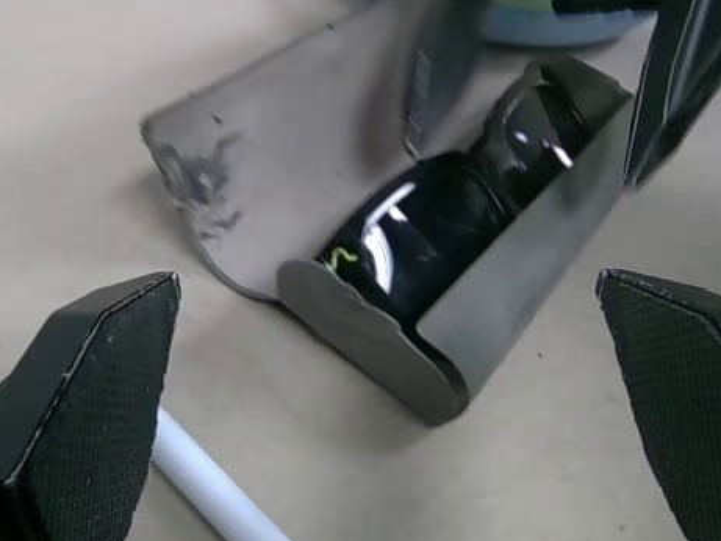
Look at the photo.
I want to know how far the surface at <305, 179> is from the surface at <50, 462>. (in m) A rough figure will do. ~0.16 m.
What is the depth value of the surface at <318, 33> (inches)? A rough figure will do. ~8 in.
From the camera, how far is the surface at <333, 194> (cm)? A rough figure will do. ~21 cm.
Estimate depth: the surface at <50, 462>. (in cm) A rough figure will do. ~6 cm.
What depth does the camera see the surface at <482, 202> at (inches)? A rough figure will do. ~7 in.
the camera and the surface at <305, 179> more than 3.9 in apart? Yes.
